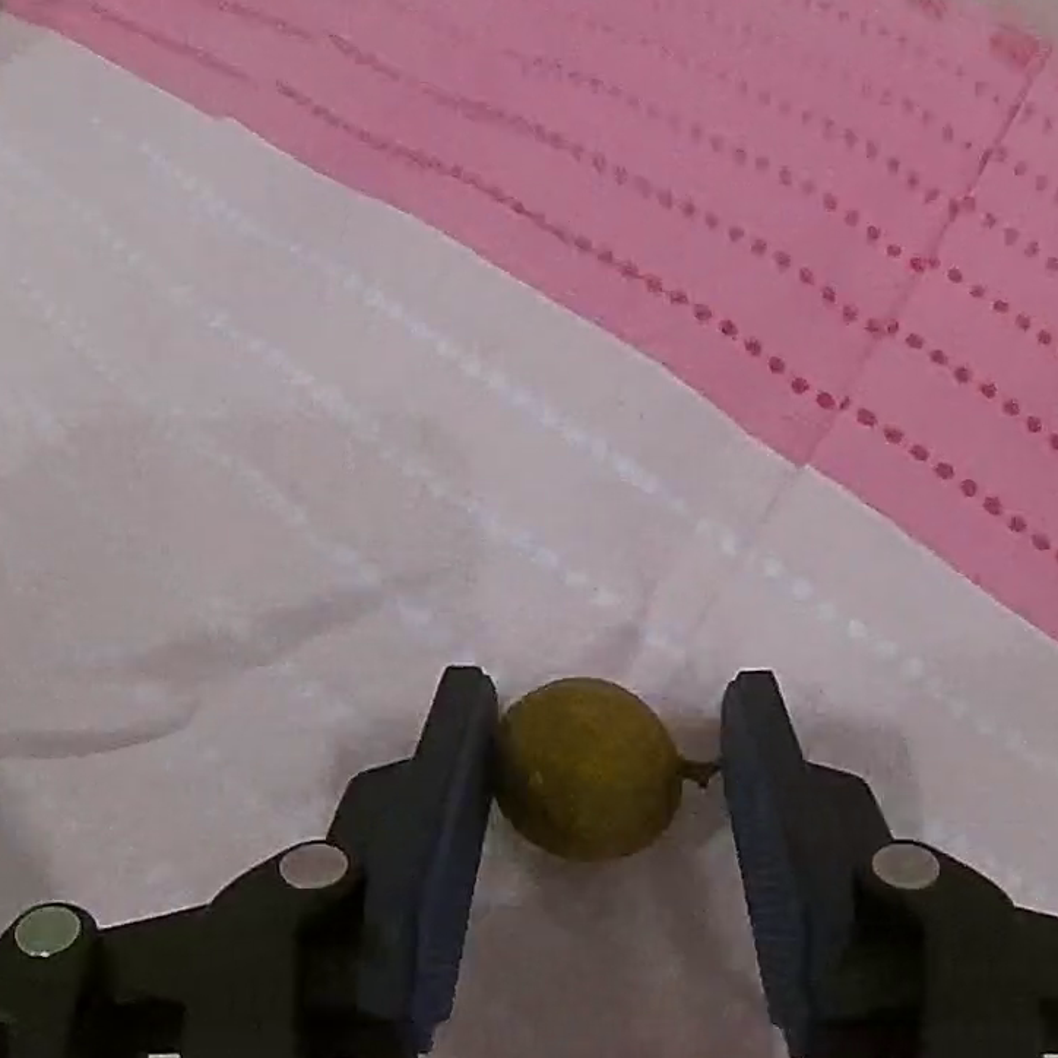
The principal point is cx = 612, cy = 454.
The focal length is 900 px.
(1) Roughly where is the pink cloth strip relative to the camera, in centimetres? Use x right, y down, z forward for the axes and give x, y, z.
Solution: (6.4, -6.1, 17.7)
